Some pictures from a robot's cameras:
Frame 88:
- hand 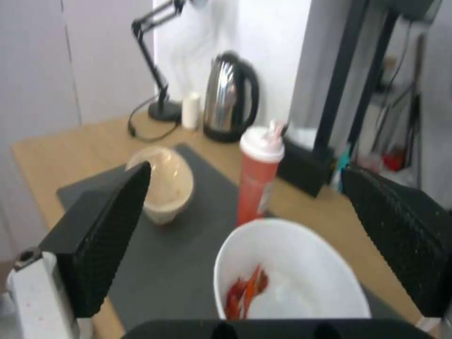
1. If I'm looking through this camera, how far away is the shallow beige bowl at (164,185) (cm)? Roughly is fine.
60 cm
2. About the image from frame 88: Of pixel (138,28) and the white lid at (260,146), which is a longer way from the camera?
Pixel (138,28)
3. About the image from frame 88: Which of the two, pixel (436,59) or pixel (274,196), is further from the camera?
Pixel (436,59)
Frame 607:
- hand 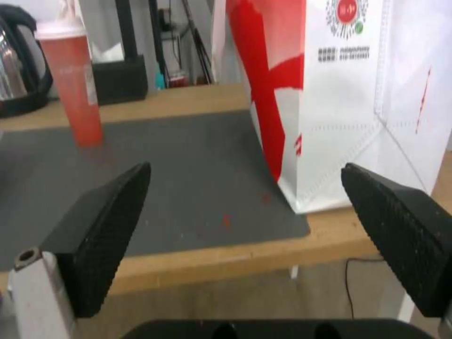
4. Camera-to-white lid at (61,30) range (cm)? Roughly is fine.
42 cm
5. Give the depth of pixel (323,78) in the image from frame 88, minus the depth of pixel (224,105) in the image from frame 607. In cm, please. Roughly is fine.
17 cm
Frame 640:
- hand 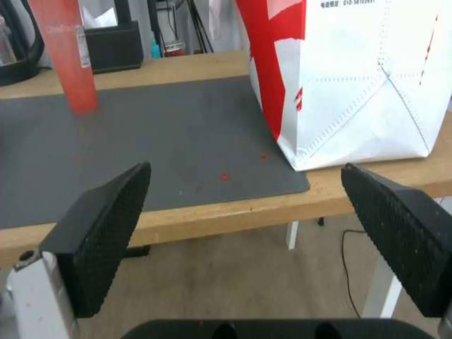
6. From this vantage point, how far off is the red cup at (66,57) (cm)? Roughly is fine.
45 cm
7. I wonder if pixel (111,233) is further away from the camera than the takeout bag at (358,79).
No
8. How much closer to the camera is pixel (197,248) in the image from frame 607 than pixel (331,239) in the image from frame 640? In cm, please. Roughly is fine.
93 cm
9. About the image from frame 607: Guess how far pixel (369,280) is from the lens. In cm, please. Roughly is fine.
114 cm
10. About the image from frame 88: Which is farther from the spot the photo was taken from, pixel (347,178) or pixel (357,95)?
Pixel (357,95)
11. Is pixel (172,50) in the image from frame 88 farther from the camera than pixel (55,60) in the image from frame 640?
Yes
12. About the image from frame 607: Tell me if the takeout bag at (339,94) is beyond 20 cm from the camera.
Yes
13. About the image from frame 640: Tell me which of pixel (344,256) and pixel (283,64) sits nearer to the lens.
Pixel (283,64)
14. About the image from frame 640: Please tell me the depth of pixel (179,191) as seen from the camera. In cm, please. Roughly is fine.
31 cm
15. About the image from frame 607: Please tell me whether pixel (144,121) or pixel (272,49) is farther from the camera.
Pixel (144,121)
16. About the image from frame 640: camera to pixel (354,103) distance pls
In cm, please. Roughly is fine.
28 cm
